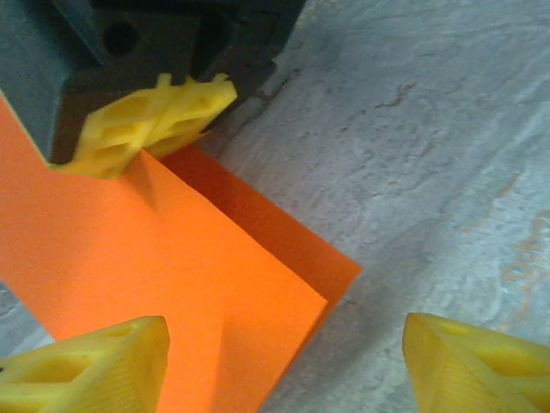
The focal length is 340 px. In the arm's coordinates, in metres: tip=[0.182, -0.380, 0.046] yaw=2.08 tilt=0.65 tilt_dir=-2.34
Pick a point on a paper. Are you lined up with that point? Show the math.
Paper: pixel (172, 258)
Where the gripper would land if it went straight down: (284, 333)
Error right in the picture ≈ -0.038 m
Error up in the picture ≈ 0.021 m
Picture right, in the arm's axes = (cos(yaw), sin(yaw)) = (cos(2.08), sin(2.08)) = (-0.487, 0.873)
Picture up, in the arm's axes = (-sin(yaw), cos(yaw)) = (-0.873, -0.487)
Move = error right × picture right + error up × picture up = -0.038 × (-0.487, 0.873) + 0.021 × (-0.873, -0.487) = (0.000, -0.043) m
Target = tip + move = (0.182, -0.380) + (0.000, -0.043) = (0.182, -0.423) m
Distance to move = √(0.000² + (-0.043)²) = 0.043 m
Lined up (within 0.02 m)? 0.043 ≥ 0.02, so no
